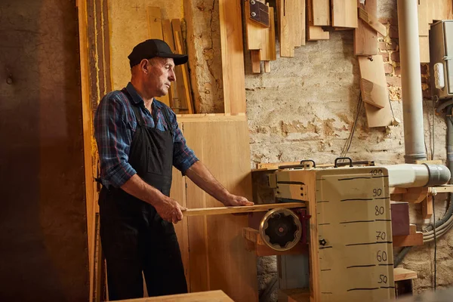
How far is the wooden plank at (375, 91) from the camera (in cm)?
337.7
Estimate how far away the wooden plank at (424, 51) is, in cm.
345.5
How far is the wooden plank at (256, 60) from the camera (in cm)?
322.3
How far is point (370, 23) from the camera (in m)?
3.35
